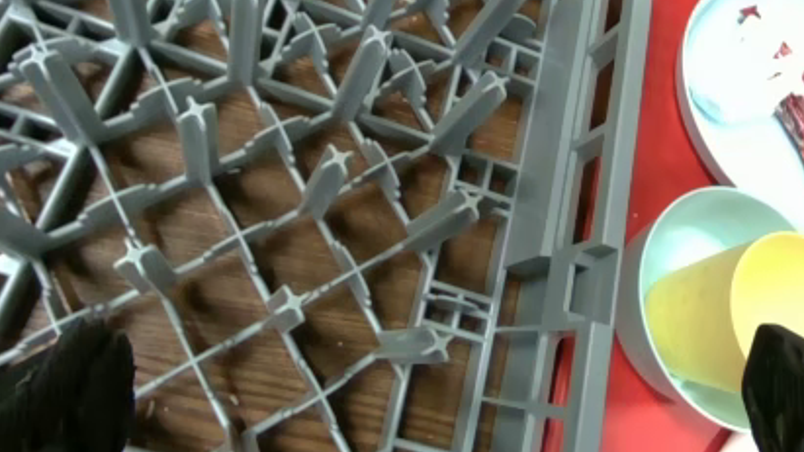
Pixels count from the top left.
Along the gripper's pointing direction, would the plate near column 748, row 153 lie beyond a 0.59 meters advance? Answer yes or no. no
For the plate near column 748, row 153, what's the left/right correction for the gripper in m? right: 0.196 meters
